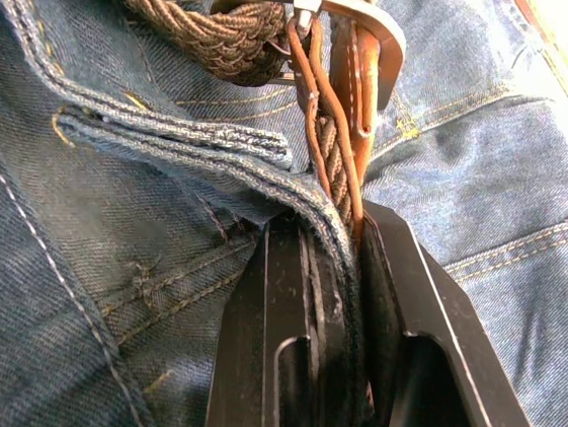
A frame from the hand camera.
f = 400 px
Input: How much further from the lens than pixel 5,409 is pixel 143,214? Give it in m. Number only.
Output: 0.032
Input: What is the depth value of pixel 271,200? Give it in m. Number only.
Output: 0.078
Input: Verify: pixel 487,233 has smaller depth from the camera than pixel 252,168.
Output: no
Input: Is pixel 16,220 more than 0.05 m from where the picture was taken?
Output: yes
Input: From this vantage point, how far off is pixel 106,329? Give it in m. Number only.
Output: 0.087
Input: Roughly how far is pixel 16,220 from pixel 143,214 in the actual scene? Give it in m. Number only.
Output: 0.029
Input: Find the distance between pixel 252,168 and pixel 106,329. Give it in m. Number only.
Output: 0.050
